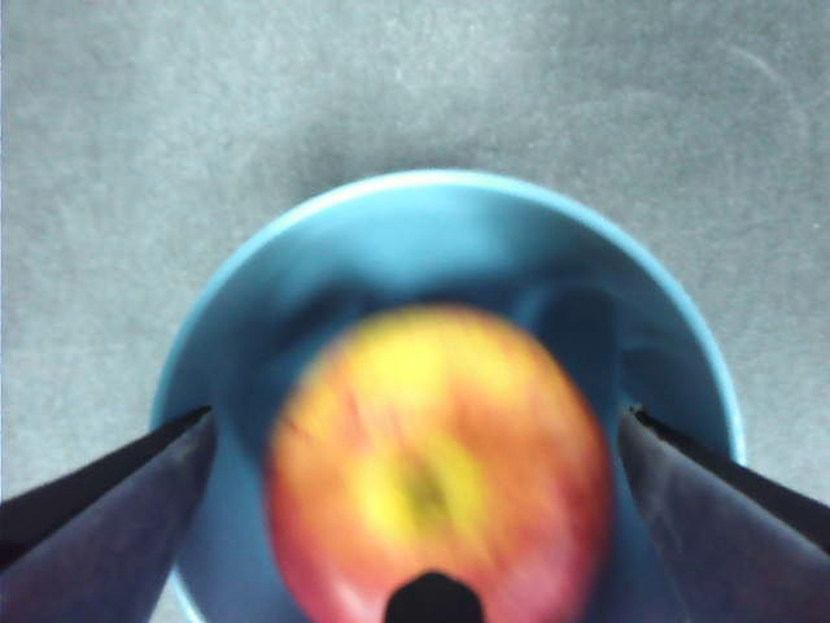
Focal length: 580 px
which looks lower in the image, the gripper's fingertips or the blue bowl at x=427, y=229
the gripper's fingertips
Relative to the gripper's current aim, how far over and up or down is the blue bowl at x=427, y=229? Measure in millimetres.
right by 1, up by 40
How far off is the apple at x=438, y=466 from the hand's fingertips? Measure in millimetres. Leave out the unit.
26
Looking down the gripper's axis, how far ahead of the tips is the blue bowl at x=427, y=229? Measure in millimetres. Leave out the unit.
20
